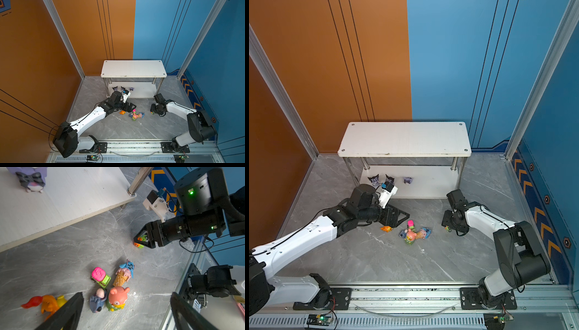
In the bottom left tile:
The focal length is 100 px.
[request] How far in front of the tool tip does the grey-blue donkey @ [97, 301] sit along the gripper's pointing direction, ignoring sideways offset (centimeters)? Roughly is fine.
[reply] Around 7 cm to go.
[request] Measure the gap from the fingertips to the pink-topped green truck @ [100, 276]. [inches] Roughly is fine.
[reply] I estimate 5 in.
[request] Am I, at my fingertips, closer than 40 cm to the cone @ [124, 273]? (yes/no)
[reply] yes
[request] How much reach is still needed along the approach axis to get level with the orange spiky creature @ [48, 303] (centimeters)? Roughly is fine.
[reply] About 4 cm.
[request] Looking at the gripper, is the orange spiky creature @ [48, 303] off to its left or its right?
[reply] From what I can see, left.
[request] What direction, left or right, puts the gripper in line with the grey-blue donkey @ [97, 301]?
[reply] Hmm, left.
